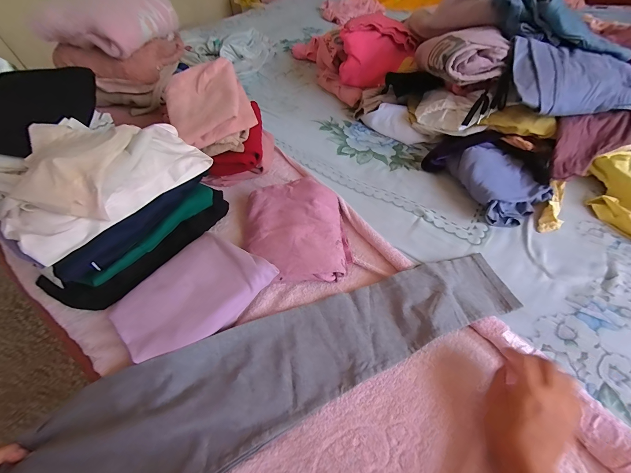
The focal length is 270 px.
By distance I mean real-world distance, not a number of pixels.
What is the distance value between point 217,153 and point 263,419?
0.473 meters

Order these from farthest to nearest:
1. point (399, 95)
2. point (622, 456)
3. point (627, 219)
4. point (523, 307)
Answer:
point (399, 95)
point (627, 219)
point (523, 307)
point (622, 456)

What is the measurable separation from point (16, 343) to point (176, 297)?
1.116m

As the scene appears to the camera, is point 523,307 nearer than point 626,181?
Yes

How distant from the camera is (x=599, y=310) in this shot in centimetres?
43.5

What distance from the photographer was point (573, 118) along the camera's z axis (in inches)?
22.73

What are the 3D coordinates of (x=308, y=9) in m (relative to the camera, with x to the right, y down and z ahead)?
(-0.037, -1.233, 1.475)

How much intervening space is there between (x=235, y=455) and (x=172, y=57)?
0.958 m

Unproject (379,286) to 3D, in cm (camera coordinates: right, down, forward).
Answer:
(10.6, 8.4, 45.3)

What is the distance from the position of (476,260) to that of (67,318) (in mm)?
713

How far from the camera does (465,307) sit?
16.33 inches

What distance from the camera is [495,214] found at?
0.541m

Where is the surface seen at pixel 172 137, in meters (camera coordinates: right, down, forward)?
(-0.260, -0.181, 0.496)

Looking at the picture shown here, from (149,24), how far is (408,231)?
30.85 inches

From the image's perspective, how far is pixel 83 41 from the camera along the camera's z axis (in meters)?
0.642

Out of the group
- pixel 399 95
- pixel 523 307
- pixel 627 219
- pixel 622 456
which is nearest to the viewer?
pixel 622 456

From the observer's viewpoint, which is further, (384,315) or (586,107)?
(586,107)

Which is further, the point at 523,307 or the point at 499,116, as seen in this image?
the point at 499,116

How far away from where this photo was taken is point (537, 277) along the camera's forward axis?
479 mm

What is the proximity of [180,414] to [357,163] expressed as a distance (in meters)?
0.604

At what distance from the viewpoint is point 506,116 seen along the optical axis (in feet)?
1.991

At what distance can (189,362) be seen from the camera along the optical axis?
0.379 metres

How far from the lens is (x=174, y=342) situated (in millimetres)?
382
